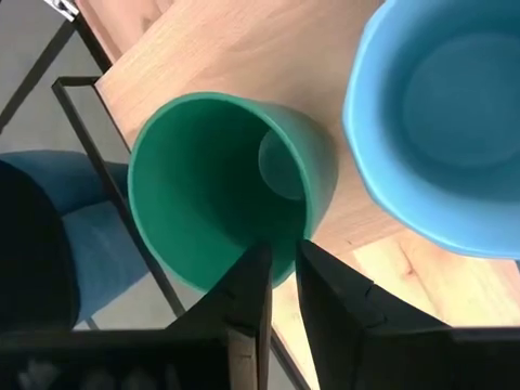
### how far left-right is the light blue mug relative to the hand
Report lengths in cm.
right by 9.3

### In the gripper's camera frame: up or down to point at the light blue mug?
up

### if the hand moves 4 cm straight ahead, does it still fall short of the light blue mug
Yes

